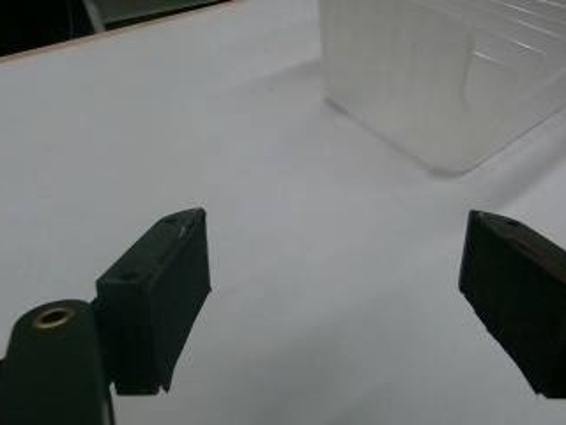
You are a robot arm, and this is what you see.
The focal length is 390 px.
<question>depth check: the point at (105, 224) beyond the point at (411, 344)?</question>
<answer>Yes.</answer>
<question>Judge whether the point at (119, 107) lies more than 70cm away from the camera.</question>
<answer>No.</answer>
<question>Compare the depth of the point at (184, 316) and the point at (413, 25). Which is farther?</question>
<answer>The point at (413, 25).</answer>
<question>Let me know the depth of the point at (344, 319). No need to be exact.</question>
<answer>Roughly 17cm.</answer>
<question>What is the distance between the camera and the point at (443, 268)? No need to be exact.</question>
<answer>Roughly 19cm.</answer>
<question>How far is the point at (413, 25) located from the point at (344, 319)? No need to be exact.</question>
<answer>Roughly 15cm.</answer>
